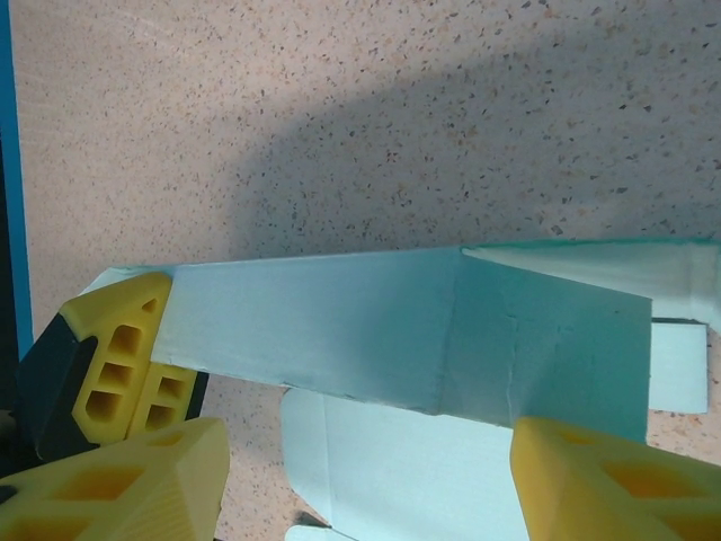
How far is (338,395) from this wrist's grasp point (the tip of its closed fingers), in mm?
14

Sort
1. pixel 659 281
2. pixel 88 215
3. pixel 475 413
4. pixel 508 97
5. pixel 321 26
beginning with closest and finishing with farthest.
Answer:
pixel 475 413 < pixel 659 281 < pixel 508 97 < pixel 321 26 < pixel 88 215

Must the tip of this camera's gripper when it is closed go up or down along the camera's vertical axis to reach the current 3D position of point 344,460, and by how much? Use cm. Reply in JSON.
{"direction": "down", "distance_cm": 7.8}

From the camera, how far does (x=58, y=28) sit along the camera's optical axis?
44.9 cm

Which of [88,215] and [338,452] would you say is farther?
[88,215]

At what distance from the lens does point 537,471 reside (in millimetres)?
80

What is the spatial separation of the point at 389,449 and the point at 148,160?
300 mm

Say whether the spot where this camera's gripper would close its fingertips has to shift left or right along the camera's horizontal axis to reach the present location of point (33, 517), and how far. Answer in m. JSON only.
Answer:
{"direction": "left", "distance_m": 0.045}

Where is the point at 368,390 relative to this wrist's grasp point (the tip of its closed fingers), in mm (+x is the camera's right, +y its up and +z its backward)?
(0, 9, -5)

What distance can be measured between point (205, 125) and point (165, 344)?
215 millimetres

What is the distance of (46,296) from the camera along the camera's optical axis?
0.518 m

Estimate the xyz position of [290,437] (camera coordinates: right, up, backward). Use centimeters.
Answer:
(-4.8, -10.9, -29.4)

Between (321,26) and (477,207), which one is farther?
(321,26)

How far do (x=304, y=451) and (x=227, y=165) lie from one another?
0.202 meters

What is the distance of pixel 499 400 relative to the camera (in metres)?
0.093

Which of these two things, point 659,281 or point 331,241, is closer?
point 659,281

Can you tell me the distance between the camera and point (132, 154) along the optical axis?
0.383 m

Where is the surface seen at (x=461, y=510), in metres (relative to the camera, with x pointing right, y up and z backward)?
(0.051, -0.120, -0.224)

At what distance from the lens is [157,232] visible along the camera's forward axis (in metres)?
0.368

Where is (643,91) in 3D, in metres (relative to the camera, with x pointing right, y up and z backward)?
(0.108, 0.070, -0.167)

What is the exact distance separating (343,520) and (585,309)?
233 millimetres

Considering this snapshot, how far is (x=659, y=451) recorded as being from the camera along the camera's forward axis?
72 mm

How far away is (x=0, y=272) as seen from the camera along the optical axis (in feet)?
1.952

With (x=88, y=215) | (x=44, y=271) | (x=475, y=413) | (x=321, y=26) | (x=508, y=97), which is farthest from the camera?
(x=44, y=271)

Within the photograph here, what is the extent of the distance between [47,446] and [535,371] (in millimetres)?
145

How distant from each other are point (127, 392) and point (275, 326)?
7.1cm

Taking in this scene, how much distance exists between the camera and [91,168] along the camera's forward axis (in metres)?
0.427
